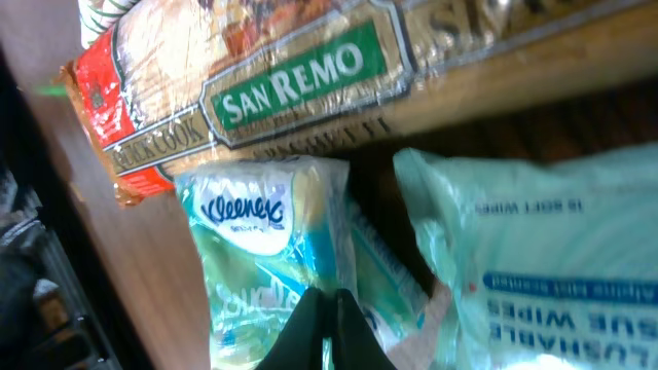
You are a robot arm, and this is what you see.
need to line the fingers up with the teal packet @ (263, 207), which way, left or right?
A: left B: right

A

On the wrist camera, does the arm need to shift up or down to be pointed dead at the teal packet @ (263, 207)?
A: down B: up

B

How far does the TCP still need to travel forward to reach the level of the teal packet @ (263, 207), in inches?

0.5 inches

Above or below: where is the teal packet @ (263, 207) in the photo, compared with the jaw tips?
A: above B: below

A

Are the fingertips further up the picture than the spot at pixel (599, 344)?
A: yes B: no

A

